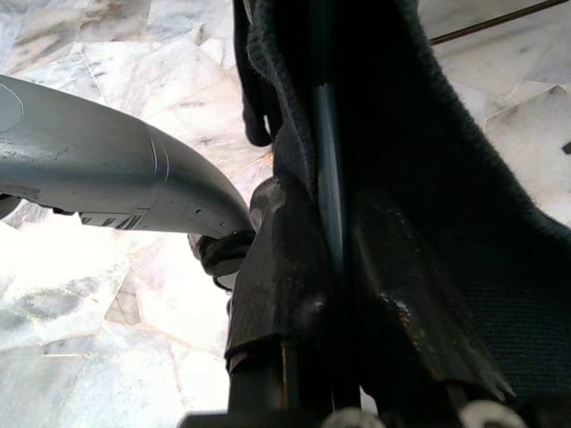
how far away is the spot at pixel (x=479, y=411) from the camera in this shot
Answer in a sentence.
Its depth is about 2.4 inches.
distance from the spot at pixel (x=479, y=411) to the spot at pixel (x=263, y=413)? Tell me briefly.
approx 1.5 inches
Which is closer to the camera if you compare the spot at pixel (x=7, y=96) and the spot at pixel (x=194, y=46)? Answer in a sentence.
That would be the spot at pixel (x=7, y=96).
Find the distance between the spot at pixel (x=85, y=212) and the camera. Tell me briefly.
Close to 10.3 inches.
